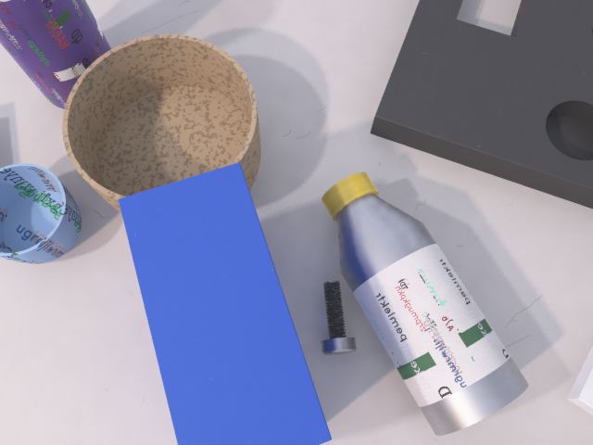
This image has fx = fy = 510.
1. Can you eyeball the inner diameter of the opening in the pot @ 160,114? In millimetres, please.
~101 mm
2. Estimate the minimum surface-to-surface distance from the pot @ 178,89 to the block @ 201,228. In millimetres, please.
~8 mm
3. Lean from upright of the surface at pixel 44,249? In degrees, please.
~3 deg
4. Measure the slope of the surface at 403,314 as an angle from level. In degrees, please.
~34 deg
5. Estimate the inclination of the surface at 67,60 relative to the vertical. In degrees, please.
~0 deg
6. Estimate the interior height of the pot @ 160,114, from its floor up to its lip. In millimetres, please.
~47 mm
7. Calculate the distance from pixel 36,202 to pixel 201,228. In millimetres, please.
~155 mm
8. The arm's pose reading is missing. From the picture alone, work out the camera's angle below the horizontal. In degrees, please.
~71 deg
